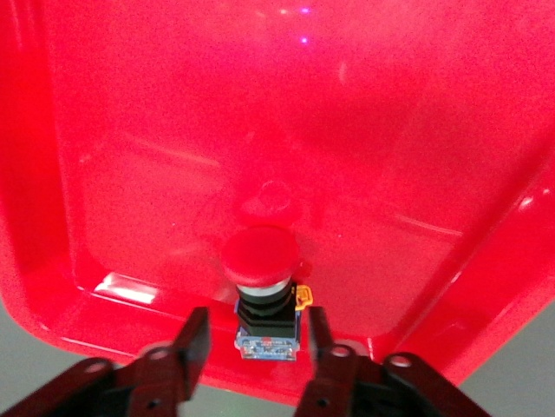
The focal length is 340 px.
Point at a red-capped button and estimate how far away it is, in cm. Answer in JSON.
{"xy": [261, 255], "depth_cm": 16.2}
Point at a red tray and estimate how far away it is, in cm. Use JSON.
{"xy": [380, 129], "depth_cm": 14.3}
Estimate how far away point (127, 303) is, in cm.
21.9
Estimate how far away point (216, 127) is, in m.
0.15
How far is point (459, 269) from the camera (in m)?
0.18
